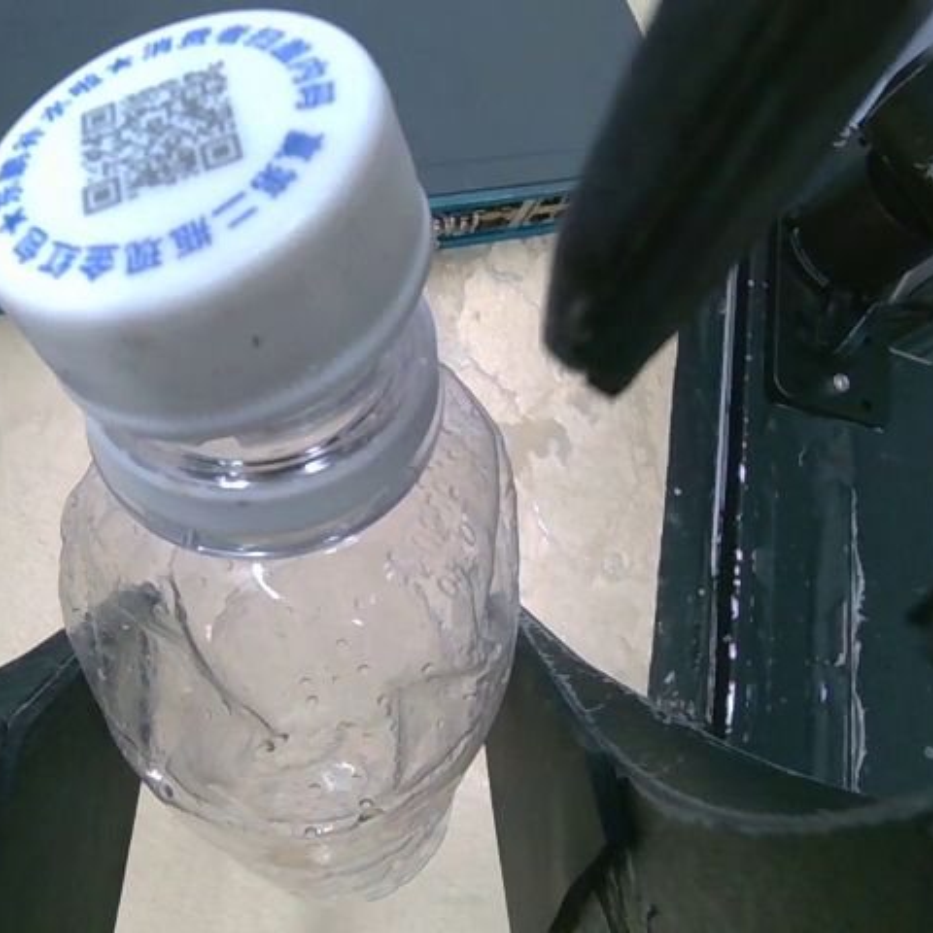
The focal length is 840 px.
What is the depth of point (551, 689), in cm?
9.8
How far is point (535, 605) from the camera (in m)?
0.371
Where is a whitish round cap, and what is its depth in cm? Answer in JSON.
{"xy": [199, 224], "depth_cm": 5.0}
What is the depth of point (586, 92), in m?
0.420
